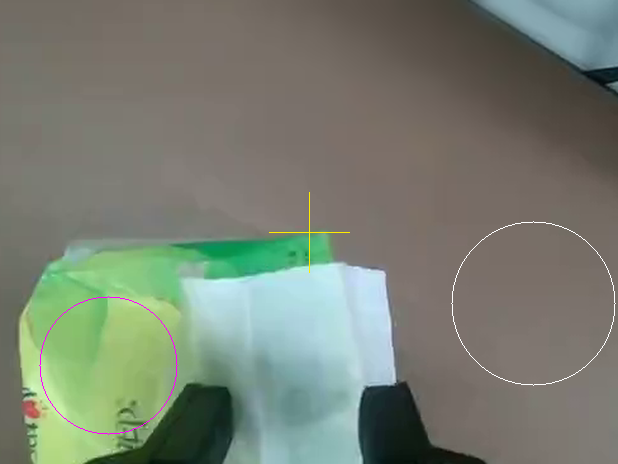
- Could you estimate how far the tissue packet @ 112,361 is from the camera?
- about 15.5 centimeters
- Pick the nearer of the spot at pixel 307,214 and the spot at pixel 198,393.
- the spot at pixel 198,393
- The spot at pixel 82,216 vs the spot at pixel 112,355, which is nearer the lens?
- the spot at pixel 112,355
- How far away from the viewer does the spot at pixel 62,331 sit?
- about 16.5 centimeters
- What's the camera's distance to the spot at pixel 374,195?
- about 23.5 centimeters
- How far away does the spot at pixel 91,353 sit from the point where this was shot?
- about 15.9 centimeters
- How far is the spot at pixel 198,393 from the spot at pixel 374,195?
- about 13.2 centimeters
